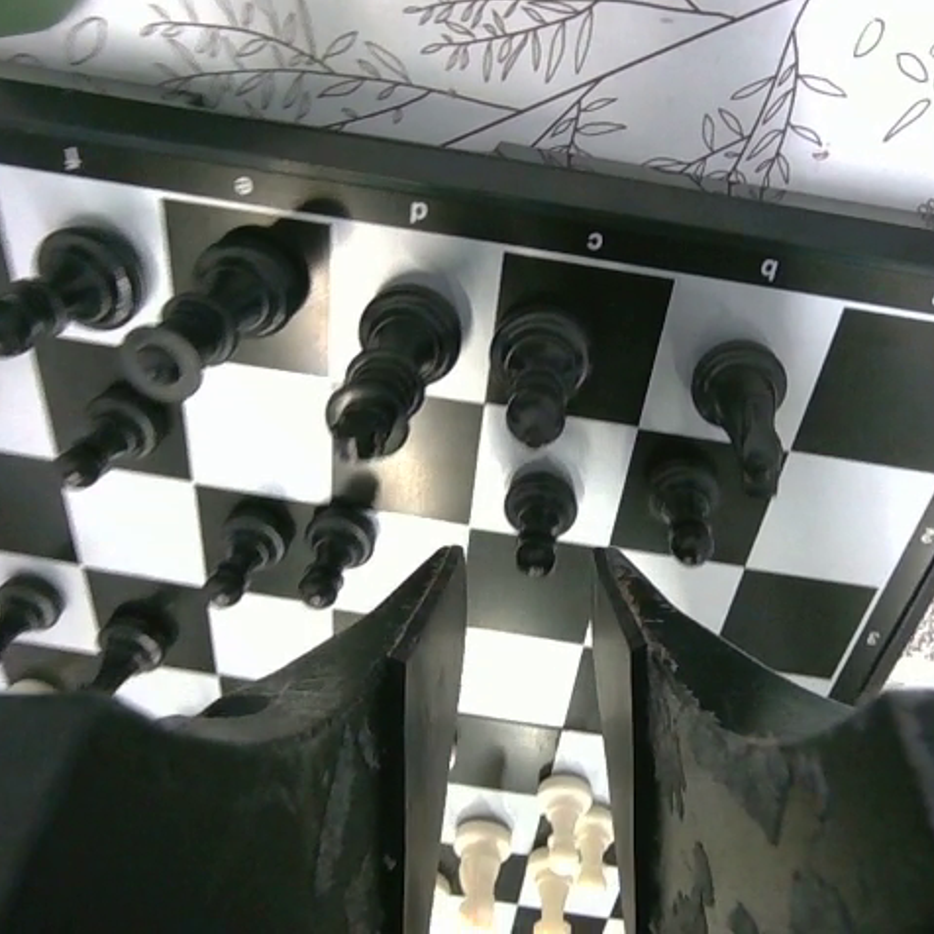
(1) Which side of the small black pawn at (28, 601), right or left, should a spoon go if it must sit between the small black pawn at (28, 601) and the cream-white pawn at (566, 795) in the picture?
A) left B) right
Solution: B
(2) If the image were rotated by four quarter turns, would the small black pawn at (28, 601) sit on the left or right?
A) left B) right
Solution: A
